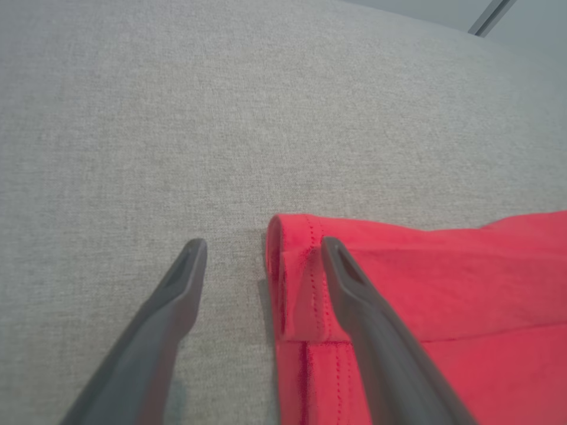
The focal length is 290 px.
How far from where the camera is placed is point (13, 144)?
5.20 inches

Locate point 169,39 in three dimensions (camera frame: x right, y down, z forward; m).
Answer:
(-0.081, -0.123, 0.198)

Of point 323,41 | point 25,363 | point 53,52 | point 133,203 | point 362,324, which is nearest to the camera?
point 362,324

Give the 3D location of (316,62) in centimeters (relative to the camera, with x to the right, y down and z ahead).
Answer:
(2.6, -11.8, 22.8)

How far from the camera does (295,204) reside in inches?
6.33

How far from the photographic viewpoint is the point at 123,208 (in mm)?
133

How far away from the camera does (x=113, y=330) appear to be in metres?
0.112

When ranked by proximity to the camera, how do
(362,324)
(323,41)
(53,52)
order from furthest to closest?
(323,41)
(53,52)
(362,324)

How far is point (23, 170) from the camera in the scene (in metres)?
0.128

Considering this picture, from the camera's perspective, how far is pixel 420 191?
0.192 meters

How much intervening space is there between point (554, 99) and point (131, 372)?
45.3cm

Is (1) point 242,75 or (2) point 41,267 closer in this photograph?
(2) point 41,267

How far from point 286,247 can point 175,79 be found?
0.134 metres

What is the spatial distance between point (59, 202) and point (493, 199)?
26.3 cm

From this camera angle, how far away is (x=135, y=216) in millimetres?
133

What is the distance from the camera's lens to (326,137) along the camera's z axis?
0.623 ft

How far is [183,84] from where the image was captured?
0.588 feet

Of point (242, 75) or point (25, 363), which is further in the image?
point (242, 75)

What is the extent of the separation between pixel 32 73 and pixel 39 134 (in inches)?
1.93

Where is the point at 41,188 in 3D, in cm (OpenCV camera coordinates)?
(-11.2, -1.1, 12.7)

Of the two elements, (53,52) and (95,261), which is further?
(53,52)

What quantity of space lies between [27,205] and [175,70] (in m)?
0.118
